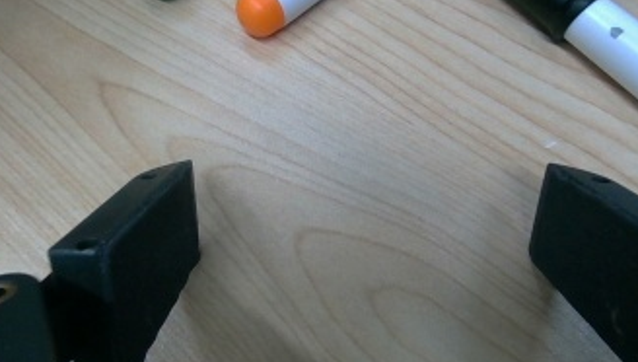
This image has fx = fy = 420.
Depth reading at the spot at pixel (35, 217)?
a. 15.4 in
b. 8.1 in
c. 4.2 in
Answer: c.
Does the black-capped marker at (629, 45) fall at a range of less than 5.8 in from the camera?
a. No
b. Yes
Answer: b.
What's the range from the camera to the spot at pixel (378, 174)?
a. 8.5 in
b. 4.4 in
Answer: b.
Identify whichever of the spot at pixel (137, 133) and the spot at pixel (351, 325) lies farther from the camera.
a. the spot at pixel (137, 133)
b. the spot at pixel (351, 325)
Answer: a.
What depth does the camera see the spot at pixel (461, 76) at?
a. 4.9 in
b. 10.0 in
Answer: a.
